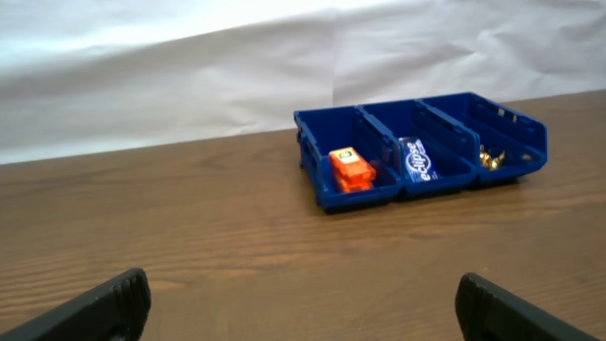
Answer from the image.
the spot at x=548, y=24 depth beyond the tray @ x=357, y=197 (mm): 258
depth to the orange candy @ x=351, y=168 (mm): 402
dist the white sheet @ x=185, y=85 to the tray @ x=357, y=197 (mm): 365
distance from camera to the spot at x=119, y=204 (mm): 429
distance camera to the white sheet @ x=185, y=85 (mm): 550
